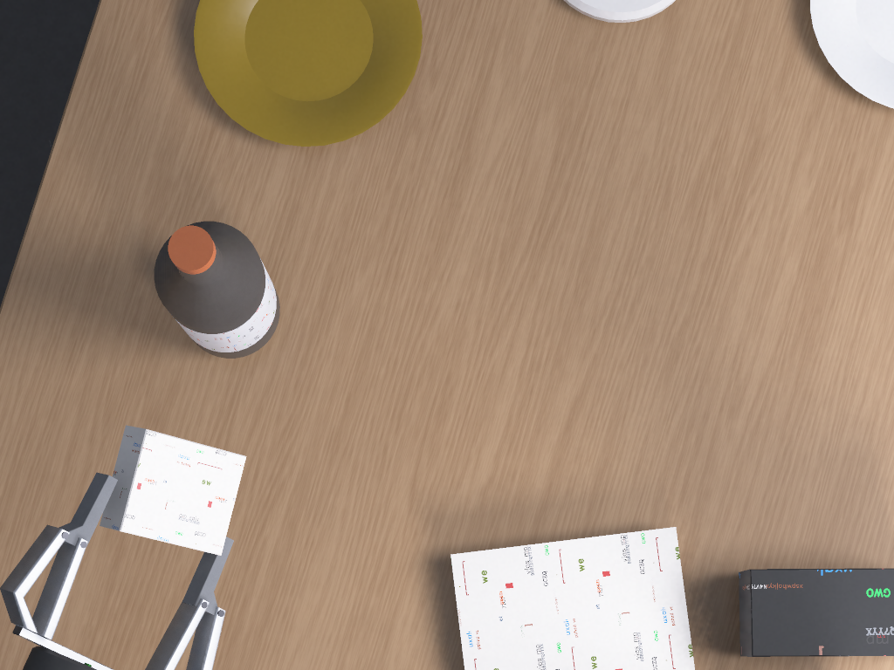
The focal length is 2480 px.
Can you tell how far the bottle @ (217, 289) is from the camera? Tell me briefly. Roughly 1.70 metres.
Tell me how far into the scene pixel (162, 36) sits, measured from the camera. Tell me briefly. Somewhere near 1.96 metres.
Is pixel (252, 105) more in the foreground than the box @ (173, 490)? nope
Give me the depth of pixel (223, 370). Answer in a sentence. The depth is 1.93 metres.
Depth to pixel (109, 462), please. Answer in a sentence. Its depth is about 1.92 metres.
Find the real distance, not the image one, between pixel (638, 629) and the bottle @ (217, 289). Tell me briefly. About 0.43 metres.
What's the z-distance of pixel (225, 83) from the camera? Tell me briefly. Approximately 1.94 metres.
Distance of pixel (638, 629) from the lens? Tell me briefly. 1.88 metres.
